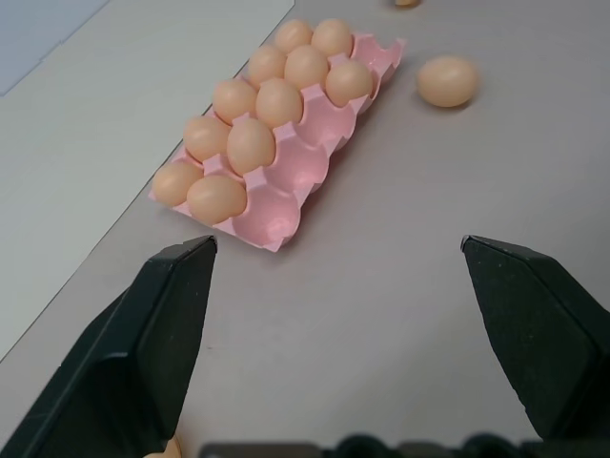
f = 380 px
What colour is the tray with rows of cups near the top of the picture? The tray is pink.
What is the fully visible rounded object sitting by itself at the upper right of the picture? An egg
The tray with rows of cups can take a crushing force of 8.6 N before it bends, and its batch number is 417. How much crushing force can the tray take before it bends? 8.6 N
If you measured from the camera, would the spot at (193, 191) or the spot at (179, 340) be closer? The spot at (179, 340).
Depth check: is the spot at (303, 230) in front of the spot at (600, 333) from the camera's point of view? No.
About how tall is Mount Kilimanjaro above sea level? About 5,895 metres
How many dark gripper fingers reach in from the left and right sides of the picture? There are two dark gripper fingers.
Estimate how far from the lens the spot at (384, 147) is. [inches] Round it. About 12 in.
